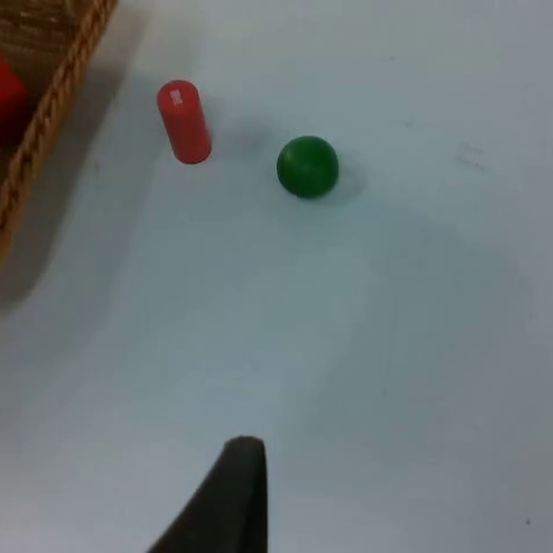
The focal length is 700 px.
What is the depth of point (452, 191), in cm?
51.9
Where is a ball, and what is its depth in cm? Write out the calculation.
Pixel: (309, 165)
Opposite edges: (308, 136), (308, 199)
Size in pixels = 199 − 136 = 63 px
Real size ≈ 4.4 cm
Distance = focal length × real size / size in pixels = 700 × 4.4 / 63 = 48.9 cm
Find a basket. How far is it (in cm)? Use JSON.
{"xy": [33, 172], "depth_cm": 46.8}
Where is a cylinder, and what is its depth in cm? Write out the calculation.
Pixel: (183, 121)
Opposite edges: (171, 80), (199, 162)
Size in pixels = √((199 − 171)² + (162 − 80)²) = 87 px
Real size ≈ 6.7 cm
Distance = focal length × real size / size in pixels = 700 × 6.7 / 87 = 53.9 cm
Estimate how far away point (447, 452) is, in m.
0.445
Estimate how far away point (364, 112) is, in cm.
55.0
